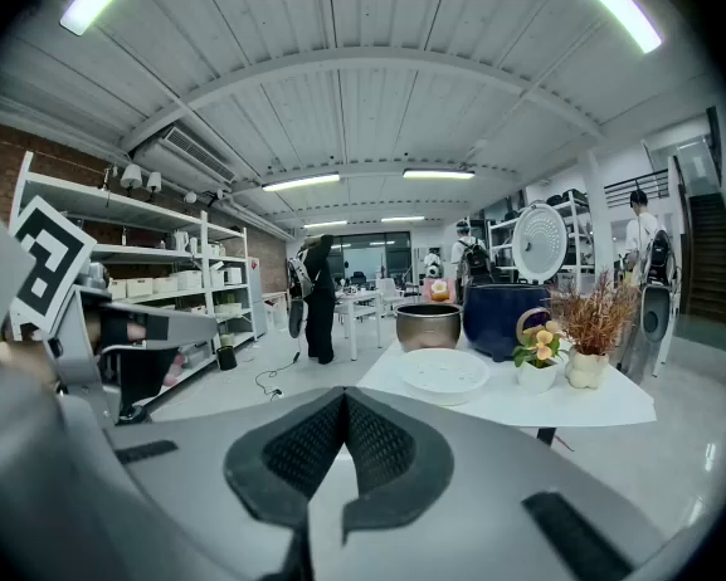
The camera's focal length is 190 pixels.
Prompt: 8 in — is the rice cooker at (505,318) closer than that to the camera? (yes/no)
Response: No.

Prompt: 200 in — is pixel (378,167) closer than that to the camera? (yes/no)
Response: Yes.

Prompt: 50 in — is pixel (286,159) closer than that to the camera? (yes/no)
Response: No.

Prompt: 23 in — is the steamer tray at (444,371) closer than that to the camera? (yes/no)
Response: Yes.

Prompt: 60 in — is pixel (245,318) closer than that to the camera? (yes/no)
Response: No.

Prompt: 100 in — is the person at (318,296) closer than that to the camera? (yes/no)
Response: Yes.

